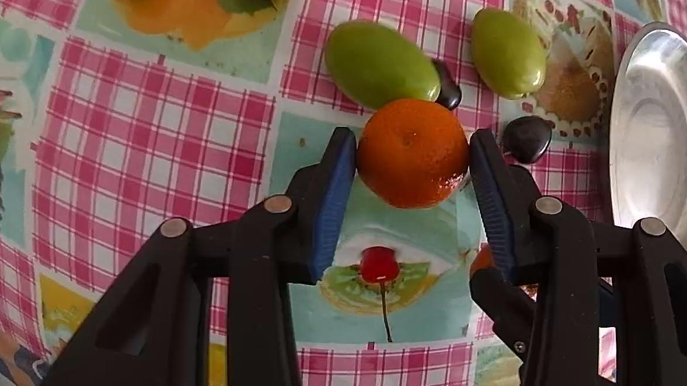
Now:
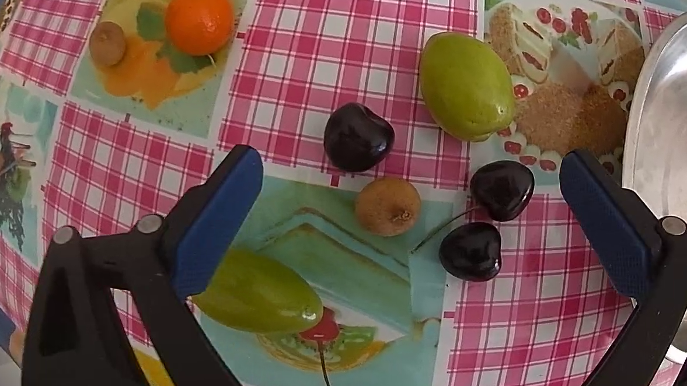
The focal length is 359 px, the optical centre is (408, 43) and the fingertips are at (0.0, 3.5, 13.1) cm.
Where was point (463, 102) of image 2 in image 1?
[519, 69]
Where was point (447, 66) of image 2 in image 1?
[508, 38]
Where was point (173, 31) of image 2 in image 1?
out of view
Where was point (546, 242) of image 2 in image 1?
[548, 185]
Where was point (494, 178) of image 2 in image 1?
[531, 131]
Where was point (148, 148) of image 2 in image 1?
[191, 95]
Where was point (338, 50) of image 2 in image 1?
[397, 9]
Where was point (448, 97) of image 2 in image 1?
[508, 64]
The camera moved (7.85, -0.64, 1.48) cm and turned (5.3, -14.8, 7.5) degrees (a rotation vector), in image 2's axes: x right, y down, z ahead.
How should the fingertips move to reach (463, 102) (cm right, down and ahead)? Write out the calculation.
In image 1: (519, 69)
Lens distortion: small
With the camera's turn undone = (519, 69) rotated by (-5.3, 14.8, -7.5) degrees = (639, 85)
Parallax in x = 639 - 463 = 176 px
Pixels from centre = 639 - 408 = 231 px
Depth = (focal length × move right - pixels from centre × move ahead) / parallax = (359 × 7.85 - 231 × 1.48) / 176 = (2818.15 - 341.88) / 176 = 2476.27 / 176 = 14.1 cm
Right of the camera = (x - centre x) × depth / focal length = (463 - 408) × 14.1 / 359 = 2.2 cm
Down from the camera = (y - centre y) × depth / focal length = (102 - 43) × 14.1 / 359 = 2.3 cm
Offset = (right, down, depth) - fingertips = (2.2, 2.3, 14.1) - (0.0, 3.5, 13.1) = (2.2, -1.2, 1.0) cm
Between the fingers? maybe
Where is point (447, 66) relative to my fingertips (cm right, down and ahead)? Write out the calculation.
In image 1: (508, 38)
Lens distortion: small
With the camera's turn undone = (508, 38) rotated by (-5.3, 14.8, -7.5) degrees = (619, 52)
Parallax in x = 619 - 447 = 172 px
Pixels from centre = 619 - 408 = 211 px
Depth = (focal length × move right - pixels from centre × move ahead) / parallax = (359 × 7.85 - 211 × 1.48) / 172 = (2818.15 - 312.28) / 172 = 2505.87 / 172 = 14.6 cm
Right of the camera = (x - centre x) × depth / focal length = (447 - 408) × 14.6 / 359 = 1.6 cm
Down from the camera = (y - centre y) × depth / focal length = (66 - 43) × 14.6 / 359 = 0.9 cm
Offset = (right, down, depth) - fingertips = (1.6, 0.9, 14.6) - (0.0, 3.5, 13.1) = (1.6, -2.6, 1.5) cm
Between the fingers? no
